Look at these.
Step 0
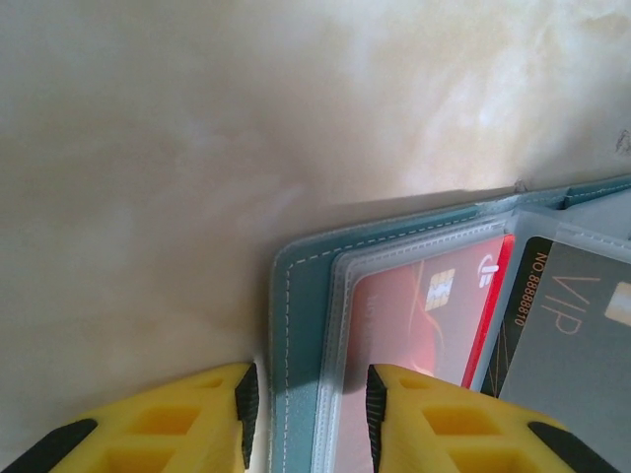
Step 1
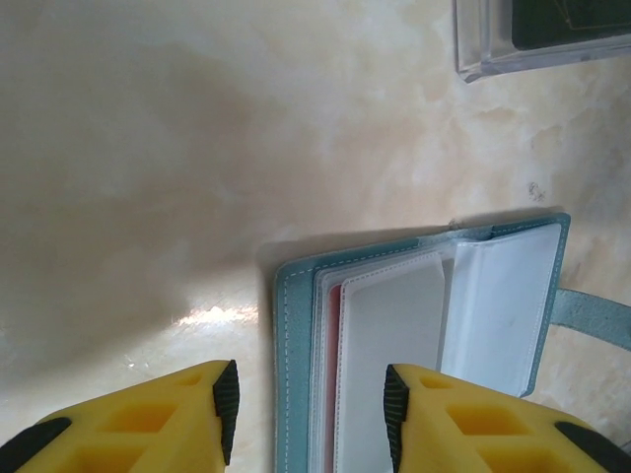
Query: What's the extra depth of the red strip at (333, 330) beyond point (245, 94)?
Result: 24 mm
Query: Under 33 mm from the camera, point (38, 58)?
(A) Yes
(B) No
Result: (B) No
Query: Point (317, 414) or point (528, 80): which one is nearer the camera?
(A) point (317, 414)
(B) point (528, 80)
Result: (A) point (317, 414)
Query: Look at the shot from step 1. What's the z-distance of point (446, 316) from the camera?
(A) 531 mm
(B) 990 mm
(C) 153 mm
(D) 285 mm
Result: (C) 153 mm
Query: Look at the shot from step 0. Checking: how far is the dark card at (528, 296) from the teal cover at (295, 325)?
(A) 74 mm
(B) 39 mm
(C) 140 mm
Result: (A) 74 mm
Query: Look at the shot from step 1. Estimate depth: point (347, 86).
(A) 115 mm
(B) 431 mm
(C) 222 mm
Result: (A) 115 mm
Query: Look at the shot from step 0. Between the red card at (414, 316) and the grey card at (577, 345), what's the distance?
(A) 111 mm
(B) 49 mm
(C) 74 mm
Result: (B) 49 mm
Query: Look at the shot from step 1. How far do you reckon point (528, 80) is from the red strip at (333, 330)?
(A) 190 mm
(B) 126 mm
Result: (B) 126 mm
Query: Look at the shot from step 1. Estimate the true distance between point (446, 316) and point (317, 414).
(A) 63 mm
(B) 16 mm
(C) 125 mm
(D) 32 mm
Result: (A) 63 mm
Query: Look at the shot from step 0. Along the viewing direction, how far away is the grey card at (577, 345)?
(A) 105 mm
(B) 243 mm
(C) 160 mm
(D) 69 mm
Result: (A) 105 mm
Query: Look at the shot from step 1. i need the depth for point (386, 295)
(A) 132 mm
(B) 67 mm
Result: (A) 132 mm
